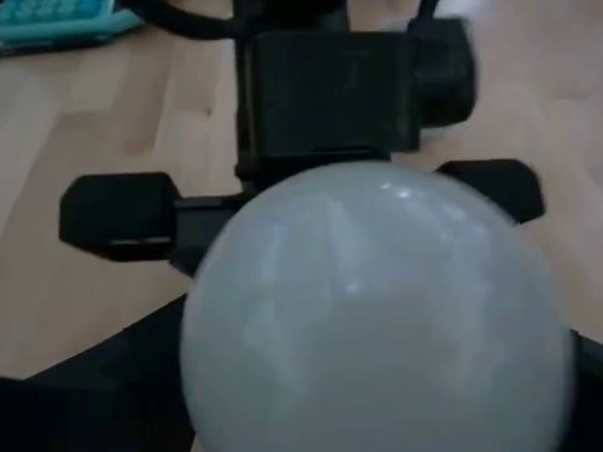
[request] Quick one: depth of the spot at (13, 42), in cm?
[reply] approx. 38 centimeters
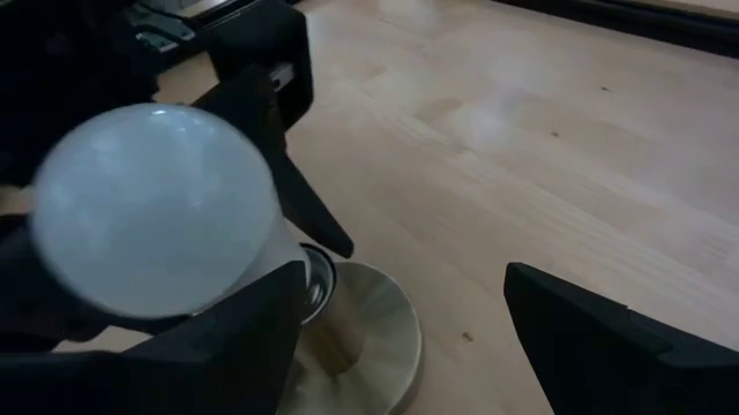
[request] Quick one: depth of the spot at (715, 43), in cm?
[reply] approx. 31 centimeters
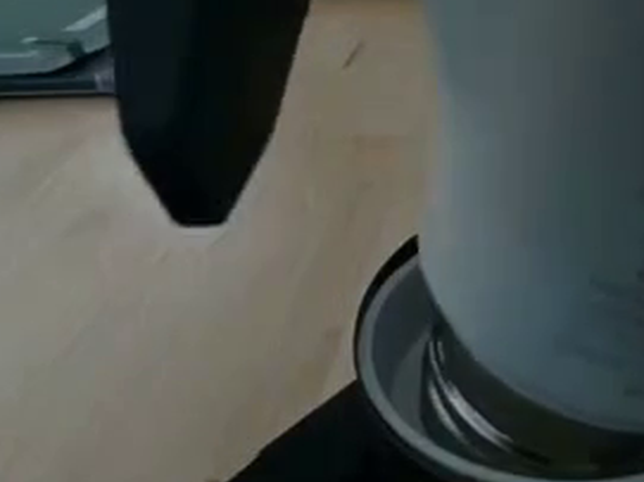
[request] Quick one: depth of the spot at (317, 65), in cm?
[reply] approx. 36 centimeters
